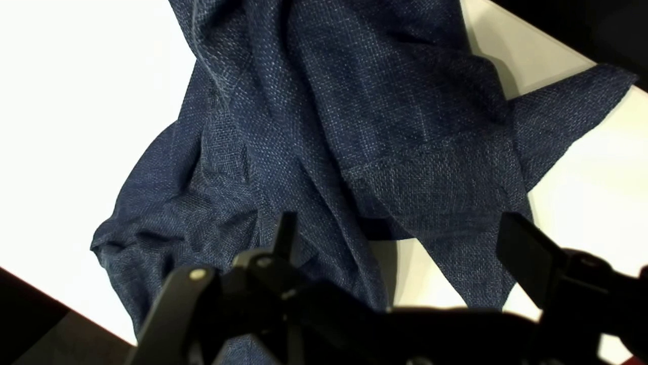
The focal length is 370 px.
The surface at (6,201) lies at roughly 23.9 inches from the camera.
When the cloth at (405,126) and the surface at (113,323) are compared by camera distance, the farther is the surface at (113,323).
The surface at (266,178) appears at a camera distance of 13.4 inches.
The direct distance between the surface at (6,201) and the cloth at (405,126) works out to 26.0 inches.
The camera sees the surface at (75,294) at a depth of 25.9 inches.
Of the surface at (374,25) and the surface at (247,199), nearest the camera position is the surface at (374,25).
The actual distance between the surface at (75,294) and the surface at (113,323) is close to 3.3 inches.
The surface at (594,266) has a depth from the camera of 4.4 inches.
